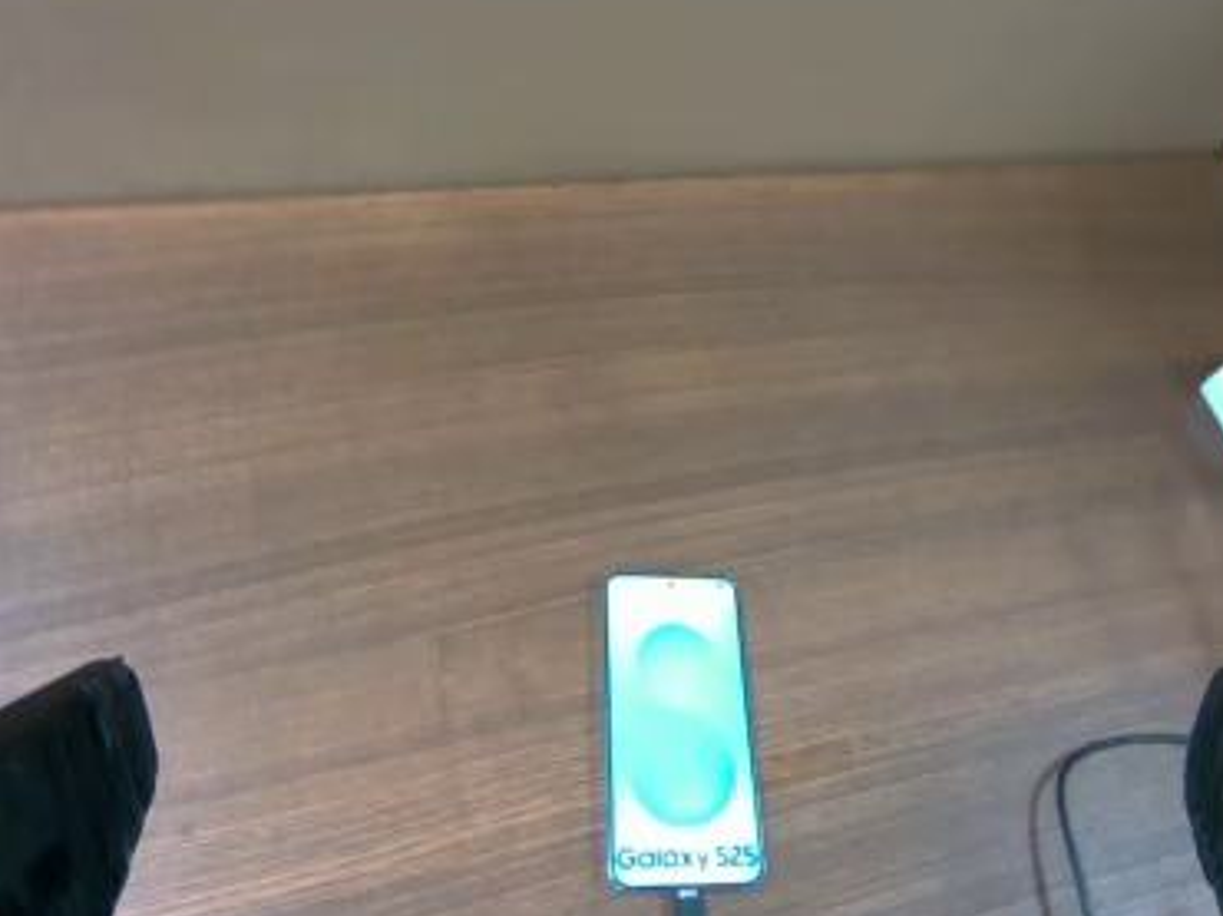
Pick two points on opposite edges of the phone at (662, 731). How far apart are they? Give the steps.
Real span ≈ 6.6 cm
Edges: (609, 733), (748, 730)
Span in the image = √((748 − 609)² + (733 − 730)²) = 139 px
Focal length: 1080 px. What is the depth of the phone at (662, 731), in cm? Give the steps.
Distance = focal length × real span / span in the image = 1080 × 6.6 / 139 = 51.3 cm
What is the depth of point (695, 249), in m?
0.69
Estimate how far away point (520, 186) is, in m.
0.69
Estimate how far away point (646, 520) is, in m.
0.57
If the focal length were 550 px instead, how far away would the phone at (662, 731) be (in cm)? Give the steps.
Distance = focal length × real span / span in the image = 550 × 6.6 / 139 = 26.1 cm
